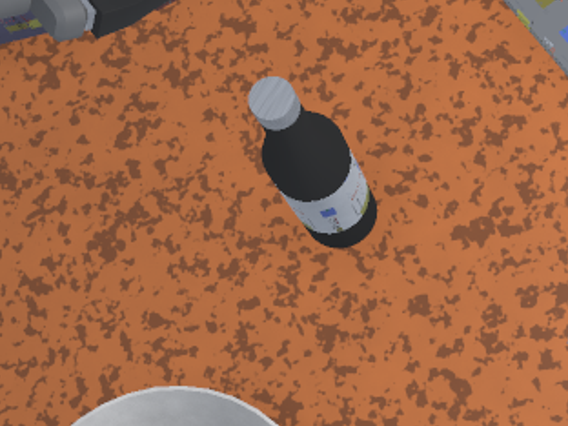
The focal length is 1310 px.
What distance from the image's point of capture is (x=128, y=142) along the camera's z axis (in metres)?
1.126

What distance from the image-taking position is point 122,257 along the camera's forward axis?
109.4 centimetres

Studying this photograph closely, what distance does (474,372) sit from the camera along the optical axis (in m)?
0.997

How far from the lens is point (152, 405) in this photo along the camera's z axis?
1.014 metres

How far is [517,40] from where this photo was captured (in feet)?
3.529

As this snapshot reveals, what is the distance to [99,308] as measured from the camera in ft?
3.559
